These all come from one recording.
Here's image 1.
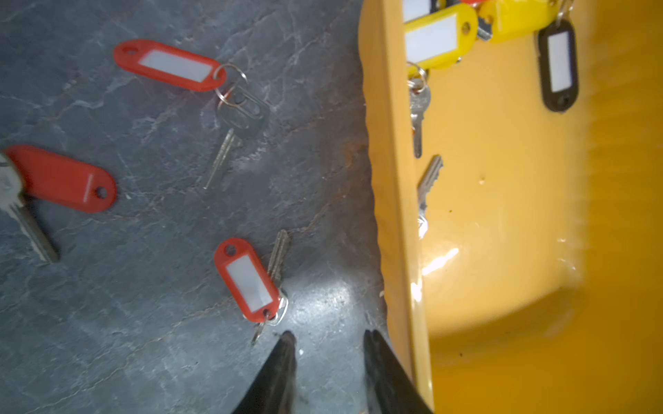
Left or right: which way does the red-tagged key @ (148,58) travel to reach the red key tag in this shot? right
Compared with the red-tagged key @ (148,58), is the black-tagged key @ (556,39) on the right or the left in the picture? right
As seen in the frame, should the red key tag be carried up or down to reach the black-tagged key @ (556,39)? up
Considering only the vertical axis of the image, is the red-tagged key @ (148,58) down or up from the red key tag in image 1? up
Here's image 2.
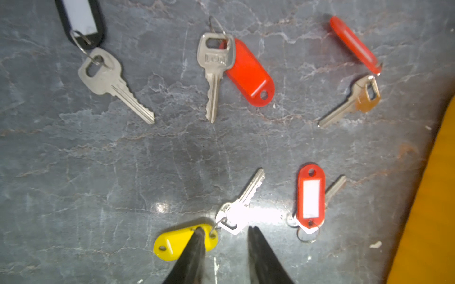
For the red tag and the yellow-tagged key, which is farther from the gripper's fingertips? red tag
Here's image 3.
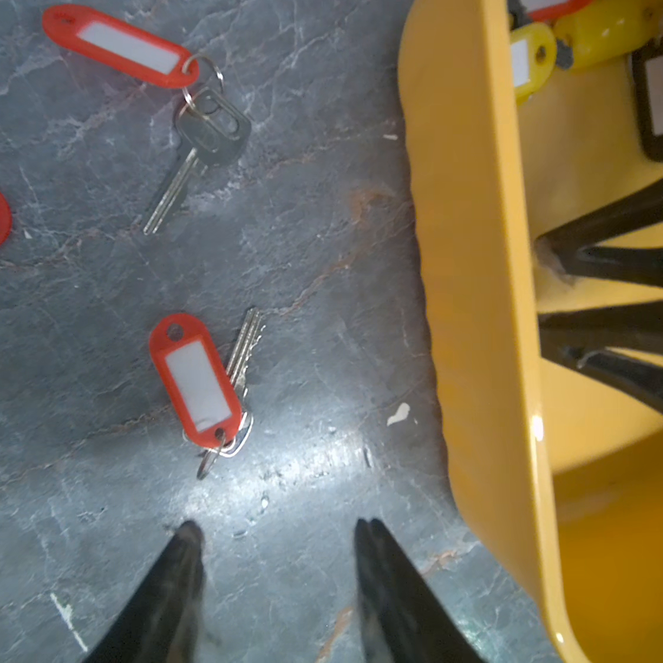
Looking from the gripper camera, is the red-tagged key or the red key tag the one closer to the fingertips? red key tag
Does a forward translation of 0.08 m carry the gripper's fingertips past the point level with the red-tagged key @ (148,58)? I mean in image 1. yep
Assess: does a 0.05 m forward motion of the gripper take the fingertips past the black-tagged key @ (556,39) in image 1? nope
